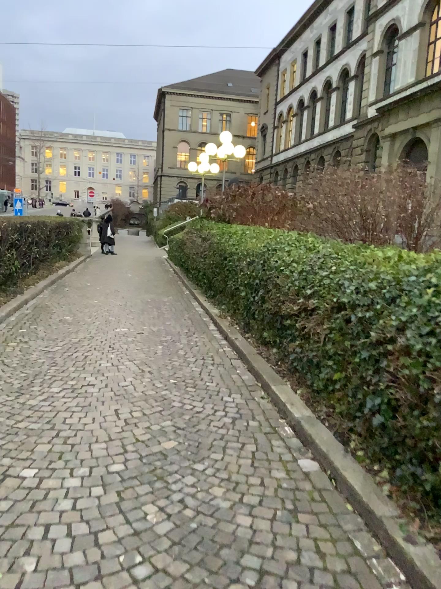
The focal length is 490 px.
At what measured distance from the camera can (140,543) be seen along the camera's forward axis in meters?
2.21

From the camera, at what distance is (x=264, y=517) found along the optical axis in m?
2.44

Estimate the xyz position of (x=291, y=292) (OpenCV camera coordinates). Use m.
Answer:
(0.74, 0.04, 4.97)

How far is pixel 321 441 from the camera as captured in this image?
318 cm

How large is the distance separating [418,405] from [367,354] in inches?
27.1

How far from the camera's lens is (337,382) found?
356cm

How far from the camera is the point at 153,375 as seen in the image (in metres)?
4.58

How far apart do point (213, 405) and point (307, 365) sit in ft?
2.93

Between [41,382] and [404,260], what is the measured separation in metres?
3.24

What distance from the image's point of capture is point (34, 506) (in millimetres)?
2455

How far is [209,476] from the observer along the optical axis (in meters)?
2.82

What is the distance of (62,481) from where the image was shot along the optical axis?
8.82ft

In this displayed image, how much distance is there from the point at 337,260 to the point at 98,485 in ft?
9.56

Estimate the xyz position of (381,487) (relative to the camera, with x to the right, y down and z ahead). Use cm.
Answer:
(89, 110, 267)

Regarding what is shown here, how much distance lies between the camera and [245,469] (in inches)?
115

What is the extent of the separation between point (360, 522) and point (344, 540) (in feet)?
0.58

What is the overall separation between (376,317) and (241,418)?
49.6 inches

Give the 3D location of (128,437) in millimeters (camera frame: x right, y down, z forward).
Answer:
(-610, 998, 3258)
